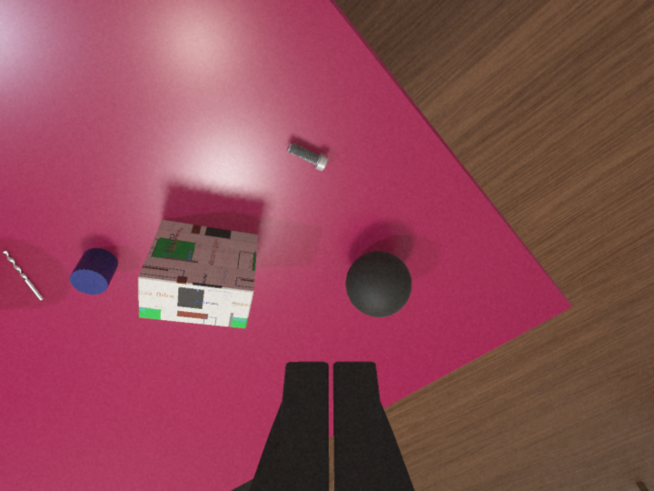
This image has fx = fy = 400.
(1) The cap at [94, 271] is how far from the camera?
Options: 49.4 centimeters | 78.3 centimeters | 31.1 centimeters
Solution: 31.1 centimeters
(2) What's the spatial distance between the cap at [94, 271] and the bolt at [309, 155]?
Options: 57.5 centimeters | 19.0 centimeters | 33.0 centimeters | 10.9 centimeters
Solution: 19.0 centimeters
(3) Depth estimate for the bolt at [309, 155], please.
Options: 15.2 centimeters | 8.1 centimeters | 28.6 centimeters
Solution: 28.6 centimeters
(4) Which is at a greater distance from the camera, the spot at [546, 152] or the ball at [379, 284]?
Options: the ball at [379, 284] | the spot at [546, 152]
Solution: the spot at [546, 152]
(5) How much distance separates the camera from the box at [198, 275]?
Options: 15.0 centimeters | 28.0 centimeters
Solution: 28.0 centimeters
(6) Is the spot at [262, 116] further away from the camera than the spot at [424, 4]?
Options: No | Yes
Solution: No
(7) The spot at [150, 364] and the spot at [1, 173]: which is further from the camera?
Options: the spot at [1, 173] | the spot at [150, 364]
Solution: the spot at [150, 364]
